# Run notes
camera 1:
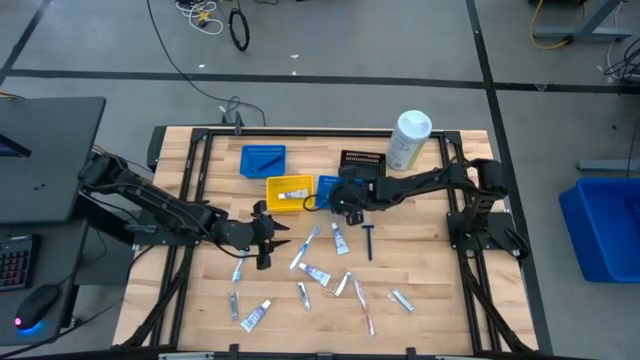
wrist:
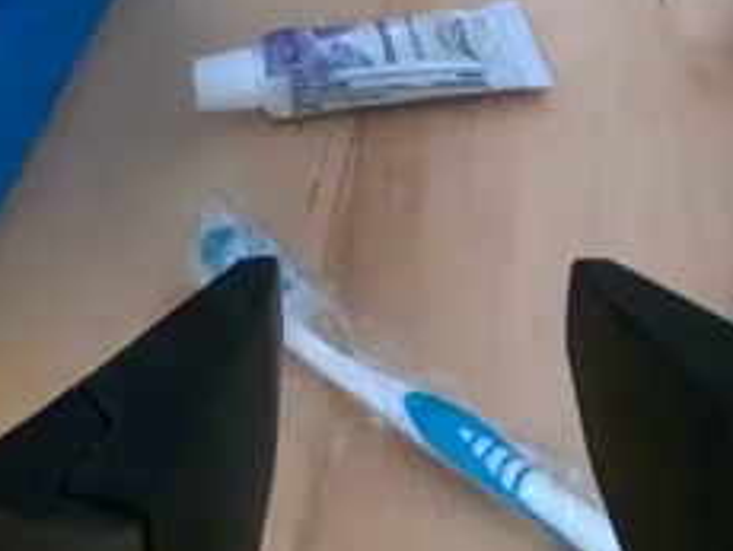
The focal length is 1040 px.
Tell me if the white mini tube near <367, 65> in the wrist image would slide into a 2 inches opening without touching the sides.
yes

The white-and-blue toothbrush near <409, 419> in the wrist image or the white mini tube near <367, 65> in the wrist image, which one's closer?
the white-and-blue toothbrush

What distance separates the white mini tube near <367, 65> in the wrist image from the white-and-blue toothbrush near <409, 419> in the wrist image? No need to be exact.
4 inches

